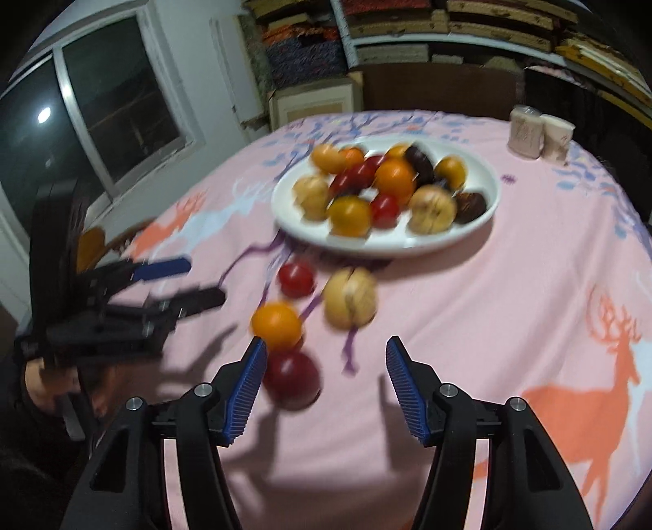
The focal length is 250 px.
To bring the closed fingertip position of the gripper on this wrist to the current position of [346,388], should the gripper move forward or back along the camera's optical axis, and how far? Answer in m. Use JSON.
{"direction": "forward", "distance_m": 0.019}

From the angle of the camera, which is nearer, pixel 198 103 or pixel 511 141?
pixel 511 141

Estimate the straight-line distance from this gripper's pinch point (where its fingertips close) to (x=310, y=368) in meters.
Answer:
0.019

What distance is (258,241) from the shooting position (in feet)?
0.890

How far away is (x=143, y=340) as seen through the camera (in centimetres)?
10.1

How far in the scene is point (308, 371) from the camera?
0.133m

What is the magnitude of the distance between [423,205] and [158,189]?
4.429ft

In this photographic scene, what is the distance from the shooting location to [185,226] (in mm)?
346

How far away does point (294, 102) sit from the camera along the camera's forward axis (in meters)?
1.254

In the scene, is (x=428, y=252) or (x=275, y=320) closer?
(x=275, y=320)

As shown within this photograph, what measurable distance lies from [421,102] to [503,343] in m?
1.318

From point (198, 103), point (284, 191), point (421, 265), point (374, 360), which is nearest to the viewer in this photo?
point (374, 360)

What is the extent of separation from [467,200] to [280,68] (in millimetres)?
1748

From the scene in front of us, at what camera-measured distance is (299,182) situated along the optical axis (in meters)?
0.267

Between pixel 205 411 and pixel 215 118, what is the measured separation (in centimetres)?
159.1

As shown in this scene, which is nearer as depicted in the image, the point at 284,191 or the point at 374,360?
the point at 374,360

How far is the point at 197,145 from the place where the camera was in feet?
3.759

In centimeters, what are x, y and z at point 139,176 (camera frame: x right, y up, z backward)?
(-99.2, 53.5, -96.4)

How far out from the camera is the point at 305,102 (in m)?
1.228

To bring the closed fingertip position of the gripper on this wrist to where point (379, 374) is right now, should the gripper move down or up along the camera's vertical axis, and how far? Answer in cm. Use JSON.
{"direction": "down", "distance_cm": 2.5}

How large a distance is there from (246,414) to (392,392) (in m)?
0.093

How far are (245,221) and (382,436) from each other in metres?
0.282

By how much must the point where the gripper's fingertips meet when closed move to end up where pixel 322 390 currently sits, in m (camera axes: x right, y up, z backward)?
(-0.004, -0.036, -0.022)

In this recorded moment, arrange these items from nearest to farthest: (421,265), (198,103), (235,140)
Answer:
(421,265) → (198,103) → (235,140)

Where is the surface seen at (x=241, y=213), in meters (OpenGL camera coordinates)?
(-0.119, 0.089, -0.322)

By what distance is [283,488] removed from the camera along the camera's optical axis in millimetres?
106

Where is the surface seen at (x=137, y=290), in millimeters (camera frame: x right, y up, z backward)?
(-257, -17, -268)
